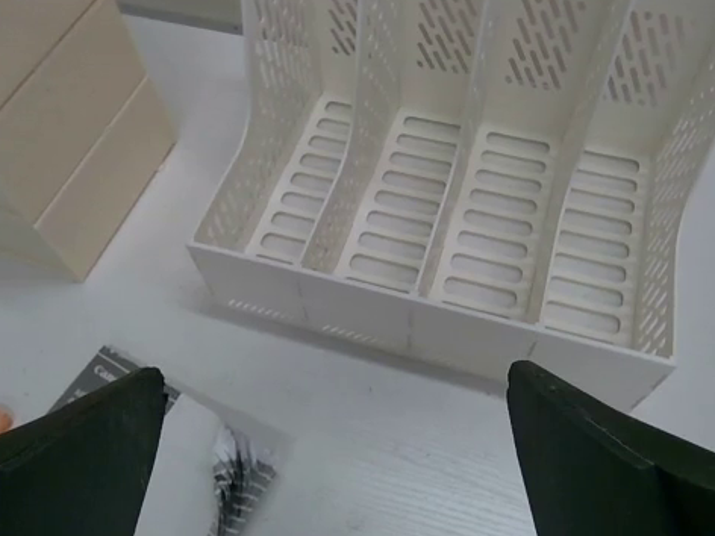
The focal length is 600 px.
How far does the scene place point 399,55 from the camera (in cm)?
52.4

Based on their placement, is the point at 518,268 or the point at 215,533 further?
the point at 518,268

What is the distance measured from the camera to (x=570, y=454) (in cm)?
10.5

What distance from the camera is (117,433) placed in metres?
0.118

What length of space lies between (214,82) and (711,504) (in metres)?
0.630

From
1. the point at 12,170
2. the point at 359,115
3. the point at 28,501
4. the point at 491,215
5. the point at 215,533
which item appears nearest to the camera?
the point at 28,501

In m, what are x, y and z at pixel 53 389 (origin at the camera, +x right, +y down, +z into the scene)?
(-0.234, 0.094, 0.453)

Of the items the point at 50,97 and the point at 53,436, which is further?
the point at 50,97

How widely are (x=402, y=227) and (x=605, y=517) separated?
1.399 feet

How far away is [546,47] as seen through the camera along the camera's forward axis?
0.490 metres

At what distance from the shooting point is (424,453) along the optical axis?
412mm

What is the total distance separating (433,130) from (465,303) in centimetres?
18.3

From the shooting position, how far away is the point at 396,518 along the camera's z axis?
39.0 cm

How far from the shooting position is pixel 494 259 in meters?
0.489

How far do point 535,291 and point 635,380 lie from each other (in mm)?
105

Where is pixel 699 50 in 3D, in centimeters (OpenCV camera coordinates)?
(25.2, -16.0, 44.7)

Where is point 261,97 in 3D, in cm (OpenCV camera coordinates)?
(-7.4, -13.1, 46.6)

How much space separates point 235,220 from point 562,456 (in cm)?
39.7

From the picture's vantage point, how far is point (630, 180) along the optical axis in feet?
1.725

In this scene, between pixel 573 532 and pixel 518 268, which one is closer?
pixel 573 532

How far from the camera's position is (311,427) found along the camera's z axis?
42.7 cm

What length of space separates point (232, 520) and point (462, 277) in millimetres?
250

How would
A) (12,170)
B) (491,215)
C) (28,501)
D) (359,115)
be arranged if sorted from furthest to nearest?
(491,215) → (359,115) → (12,170) → (28,501)
